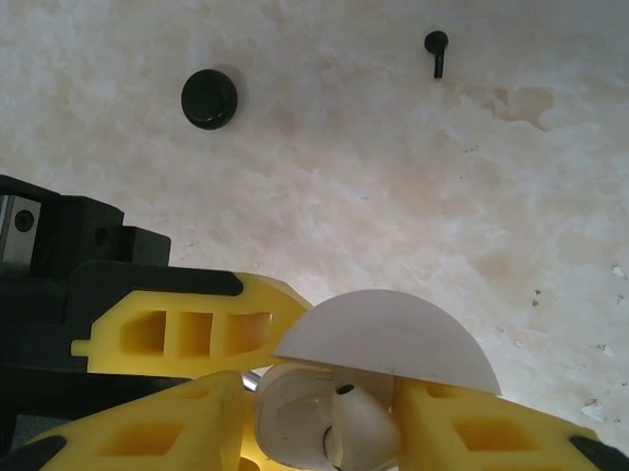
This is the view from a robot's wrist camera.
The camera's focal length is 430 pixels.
If you swept your eyes up from the bottom edge of the picture, which of the black earbud at (435, 52) or the whitish earbud at (353, 426) would you come to first? The whitish earbud.
Should a stitched panorama frame go on the left or right edge to reveal more space on the side of the gripper opposite the black earbud at (435, 52)? Left.
To get the black earbud at (435, 52) sharp after focusing on the whitish earbud at (353, 426), would the focus have to move farther out? Yes.
After exchanging the positions of the black earbud at (435, 52) and the whitish earbud at (353, 426), would the camera see the whitish earbud at (353, 426) as the nearer of the two? No.
